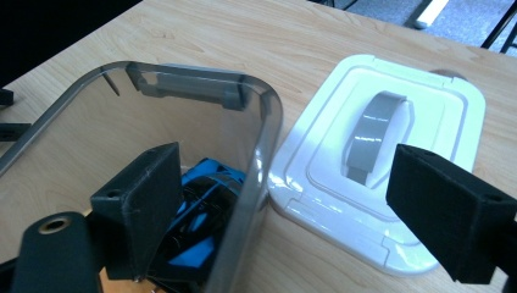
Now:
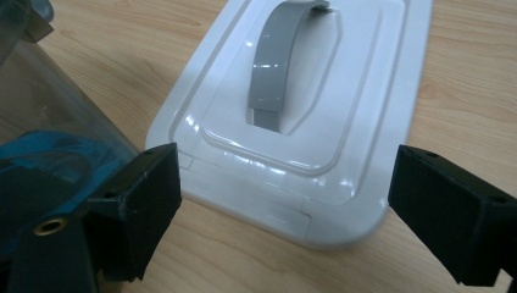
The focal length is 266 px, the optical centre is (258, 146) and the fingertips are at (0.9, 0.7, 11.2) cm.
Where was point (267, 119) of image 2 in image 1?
[358, 175]
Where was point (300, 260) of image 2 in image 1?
[377, 280]
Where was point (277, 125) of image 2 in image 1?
[364, 180]
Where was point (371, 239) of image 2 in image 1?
[431, 275]
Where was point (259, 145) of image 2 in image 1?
[350, 193]
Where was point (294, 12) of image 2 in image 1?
[389, 104]
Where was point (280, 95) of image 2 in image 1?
[372, 160]
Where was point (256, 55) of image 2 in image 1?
[356, 129]
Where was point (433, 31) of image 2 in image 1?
[485, 127]
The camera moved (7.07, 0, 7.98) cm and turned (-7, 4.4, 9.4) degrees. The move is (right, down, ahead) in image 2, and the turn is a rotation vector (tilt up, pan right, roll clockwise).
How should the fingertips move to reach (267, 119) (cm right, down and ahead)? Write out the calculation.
Match in image 1: (358, 175)
Lens distortion: small
Without the rotation = (358, 175) rotated by (7, -4.4, -9.4) degrees = (336, 128)
Shift in x = 336 - 267 = 69 px
Pixels from centre = 336 - 258 = 78 px
Depth = (focal length × move right - pixels from centre × move ahead) / shift = (266 × 7.07 - 78 × 7.98) / 69 = (1880.62 - 622.44) / 69 = 1258.18 / 69 = 18.2 cm
Right of the camera = (x - centre x) × depth / focal length = (267 - 258) × 18.2 / 266 = 0.6 cm
Down from the camera = (y - centre y) × depth / focal length = (119 - 146) × 18.2 / 266 = -1.8 cm
From the fingertips = (right, down, depth) - fingertips = (0.6, -1.8, 18.2) - (0.9, 0.7, 11.2) = (-0.3, -2.5, 7.0) cm
If I closed now, would that point be between the fingertips? no
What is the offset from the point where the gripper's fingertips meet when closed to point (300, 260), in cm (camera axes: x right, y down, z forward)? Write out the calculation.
Match in image 1: (377, 280)
Lens distortion: small
Without the rotation = (377, 280) rotated by (7, -4.4, -9.4) degrees = (364, 220)
Shift in x = 364 - 300 = 64 px
Pixels from centre = 364 - 258 = 106 px
Depth = (focal length × move right - pixels from centre × move ahead) / shift = (266 × 7.07 - 106 × 7.98) / 64 = (1880.62 - 845.88) / 64 = 1034.74 / 64 = 16.2 cm
Right of the camera = (x - centre x) × depth / focal length = (300 - 258) × 16.2 / 266 = 2.6 cm
Down from the camera = (y - centre y) × depth / focal length = (260 - 146) × 16.2 / 266 = 6.9 cm
From the fingertips = (right, down, depth) - fingertips = (2.6, 6.9, 16.2) - (0.9, 0.7, 11.2) = (1.7, 6.2, 5.0) cm
If I closed now, would that point be between the fingertips? no
